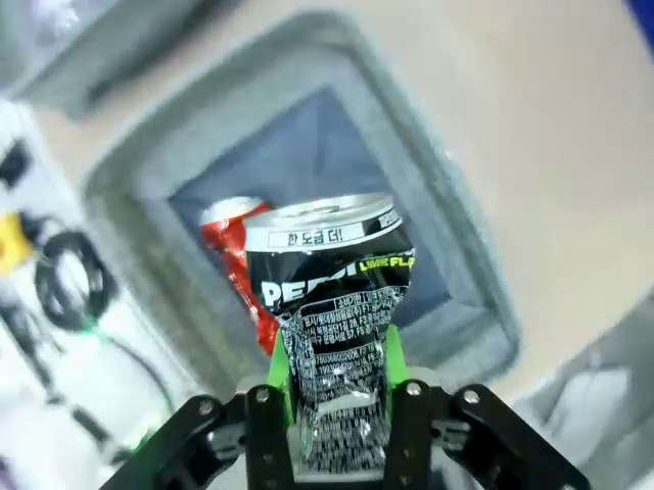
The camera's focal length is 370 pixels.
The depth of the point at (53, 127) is 27.9 centimetres.
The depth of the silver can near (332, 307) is 11.1 centimetres.
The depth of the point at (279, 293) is 10.8 centimetres.
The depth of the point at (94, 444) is 33.0 centimetres.
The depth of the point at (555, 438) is 134.6 centimetres.
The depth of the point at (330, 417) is 11.9 centimetres.
